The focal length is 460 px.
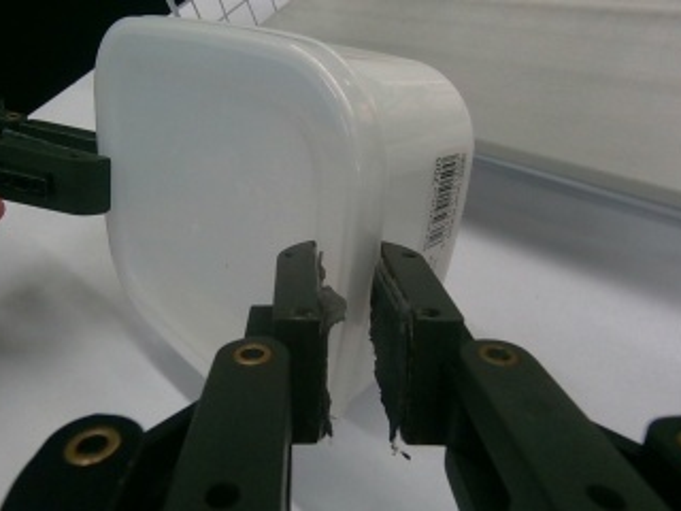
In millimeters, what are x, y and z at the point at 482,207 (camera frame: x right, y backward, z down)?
(70, -236, -24)

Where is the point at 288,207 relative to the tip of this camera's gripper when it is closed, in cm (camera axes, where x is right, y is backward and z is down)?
(-1.4, -0.1, -1.8)

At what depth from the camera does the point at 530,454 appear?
51 millimetres

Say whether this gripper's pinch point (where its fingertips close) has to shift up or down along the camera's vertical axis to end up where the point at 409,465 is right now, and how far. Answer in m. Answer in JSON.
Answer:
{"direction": "down", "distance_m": 0.071}

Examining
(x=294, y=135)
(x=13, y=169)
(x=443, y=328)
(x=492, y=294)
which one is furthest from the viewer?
(x=492, y=294)

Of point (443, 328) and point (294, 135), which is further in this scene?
point (294, 135)

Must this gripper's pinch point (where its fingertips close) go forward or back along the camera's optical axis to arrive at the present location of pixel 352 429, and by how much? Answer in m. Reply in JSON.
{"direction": "forward", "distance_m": 0.072}

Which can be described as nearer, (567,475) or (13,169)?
(567,475)

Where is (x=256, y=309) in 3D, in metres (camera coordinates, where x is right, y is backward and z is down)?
(-0.016, -0.086, 0.010)

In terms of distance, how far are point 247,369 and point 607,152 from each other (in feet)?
0.696

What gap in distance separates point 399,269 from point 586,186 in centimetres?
17.2

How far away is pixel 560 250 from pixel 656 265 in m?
0.035

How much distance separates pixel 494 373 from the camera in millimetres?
67

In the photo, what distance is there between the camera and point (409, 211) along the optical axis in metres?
0.119

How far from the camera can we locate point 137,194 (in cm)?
17.0

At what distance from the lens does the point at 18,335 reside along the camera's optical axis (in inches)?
10.10

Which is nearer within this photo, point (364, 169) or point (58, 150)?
point (364, 169)

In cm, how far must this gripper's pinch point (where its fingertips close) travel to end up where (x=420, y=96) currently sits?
5.0

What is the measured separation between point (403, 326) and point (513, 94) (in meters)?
0.220

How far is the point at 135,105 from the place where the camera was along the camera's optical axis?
156 mm

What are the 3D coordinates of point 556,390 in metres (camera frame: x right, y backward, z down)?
(0.029, -0.063, 0.018)

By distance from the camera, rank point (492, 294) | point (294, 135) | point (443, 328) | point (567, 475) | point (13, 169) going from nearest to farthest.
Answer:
1. point (567, 475)
2. point (443, 328)
3. point (294, 135)
4. point (13, 169)
5. point (492, 294)

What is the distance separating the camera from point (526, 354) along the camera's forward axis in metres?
0.072

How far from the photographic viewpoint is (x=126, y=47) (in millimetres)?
147

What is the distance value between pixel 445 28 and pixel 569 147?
0.141 metres

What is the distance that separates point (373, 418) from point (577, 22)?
0.844ft

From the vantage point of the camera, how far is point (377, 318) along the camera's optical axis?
0.308ft
